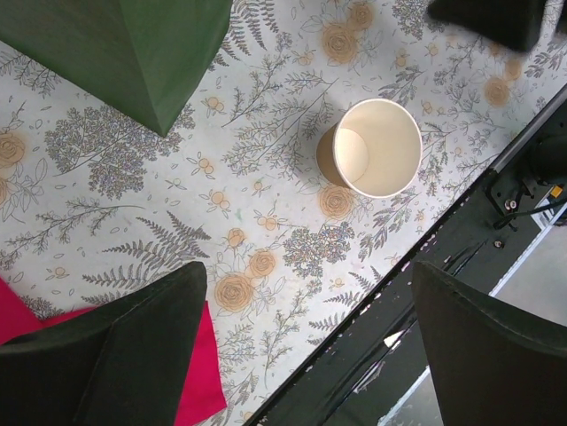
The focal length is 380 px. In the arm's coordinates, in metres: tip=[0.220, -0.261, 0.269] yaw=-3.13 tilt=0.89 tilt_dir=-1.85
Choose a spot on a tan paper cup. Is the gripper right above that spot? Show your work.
Tan paper cup: at (370, 145)
Spot straight below the gripper: (231, 226)
Offset right in the image ≈ 0.153 m
Offset up in the image ≈ 0.088 m
Image right, in the arm's axes = (cos(yaw), sin(yaw)) = (cos(-3.13), sin(-3.13)) = (-1.000, -0.012)
Image up, in the arm's axes = (-sin(yaw), cos(yaw)) = (0.012, -1.000)
Move = offset right * image right + offset up * image up = 0.153 * (-1.000, -0.012) + 0.088 * (0.012, -1.000) = (-0.152, -0.090) m
New position = tip + move = (0.220, -0.261) + (-0.152, -0.090) = (0.068, -0.351) m
Distance to move = sqrt((-0.152)^2 + (-0.090)^2) = 0.177 m
Lined up (within 0.02 m)? 0.177 >= 0.02, so no
